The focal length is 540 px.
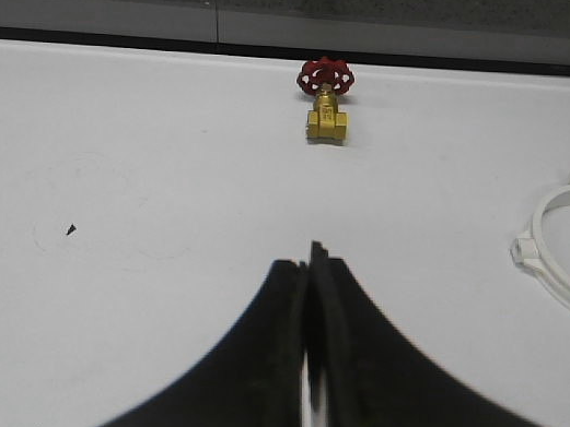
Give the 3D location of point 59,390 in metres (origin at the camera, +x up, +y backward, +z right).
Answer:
(-0.101, -0.326, -0.129)

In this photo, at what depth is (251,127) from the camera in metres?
0.477

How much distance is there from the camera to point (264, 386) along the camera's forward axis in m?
0.073

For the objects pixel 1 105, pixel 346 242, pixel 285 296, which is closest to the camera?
pixel 285 296

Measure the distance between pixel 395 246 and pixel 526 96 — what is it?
0.245m

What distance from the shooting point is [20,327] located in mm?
349

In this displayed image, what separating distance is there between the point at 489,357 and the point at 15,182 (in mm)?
364

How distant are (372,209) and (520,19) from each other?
24.8cm

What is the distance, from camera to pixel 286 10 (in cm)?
50.4

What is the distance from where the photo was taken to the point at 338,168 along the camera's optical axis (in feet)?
1.481

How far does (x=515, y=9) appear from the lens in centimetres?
48.4

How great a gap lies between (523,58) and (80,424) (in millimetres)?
512

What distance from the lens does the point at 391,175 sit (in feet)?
1.473

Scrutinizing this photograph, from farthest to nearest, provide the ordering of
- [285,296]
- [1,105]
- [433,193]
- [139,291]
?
[1,105], [433,193], [139,291], [285,296]

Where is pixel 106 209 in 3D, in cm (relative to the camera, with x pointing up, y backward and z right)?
(0.4, -41.0, -13.3)

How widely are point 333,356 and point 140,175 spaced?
0.375 meters

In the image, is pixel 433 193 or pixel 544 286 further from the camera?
pixel 433 193

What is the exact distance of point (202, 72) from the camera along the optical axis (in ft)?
1.714

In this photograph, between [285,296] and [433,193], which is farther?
[433,193]

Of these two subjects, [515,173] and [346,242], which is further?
[515,173]

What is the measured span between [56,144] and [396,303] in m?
0.301

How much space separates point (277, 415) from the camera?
0.066 metres

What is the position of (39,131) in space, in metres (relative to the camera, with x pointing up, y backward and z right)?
(0.069, -0.458, -0.205)
